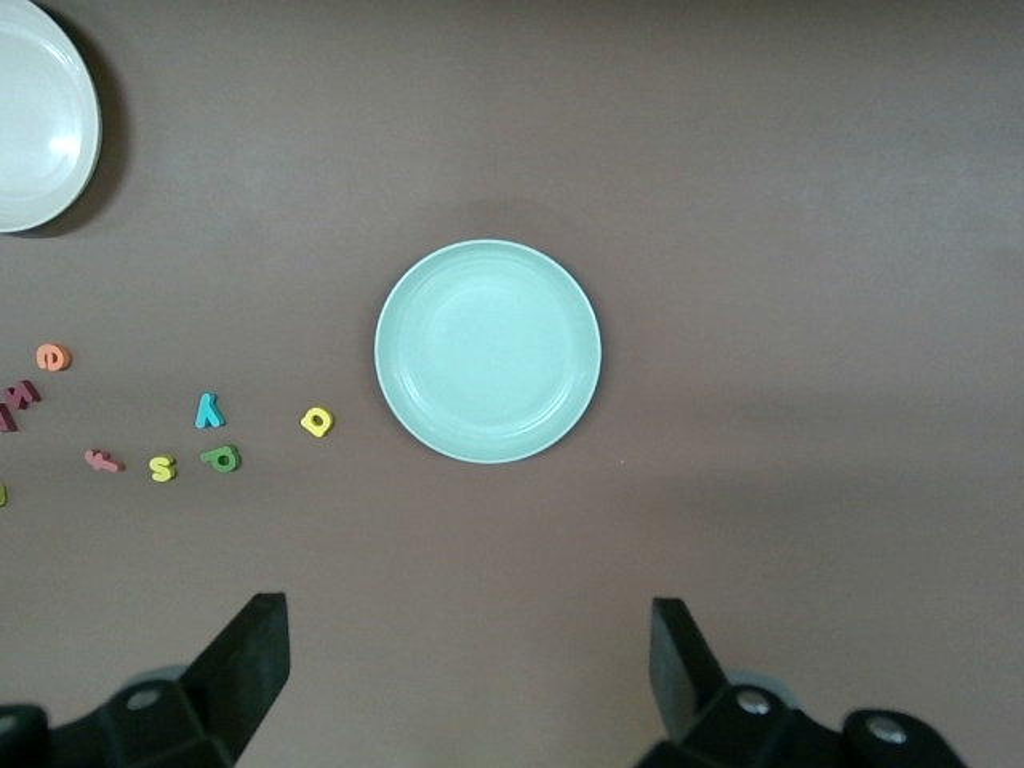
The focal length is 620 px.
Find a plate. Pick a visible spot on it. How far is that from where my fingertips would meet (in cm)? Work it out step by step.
Where the fingertips would meet: at (475, 612), depth ≈ 16.4 cm
Plate: at (488, 336), depth ≈ 56.2 cm
Ahead = object depth − fingertip depth = 56.2 − 16.4 = 39.8 cm
Right of the fingertips ≈ -1.4 cm
Down from the fingertips ≈ -10.5 cm
Total distance = √(ahead² + right² + down²) = √(39.8² + (-1.4)² + (-10.5)²) = 41.2 cm
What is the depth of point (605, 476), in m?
0.59
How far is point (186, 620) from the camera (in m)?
0.63
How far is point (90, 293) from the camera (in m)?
0.57
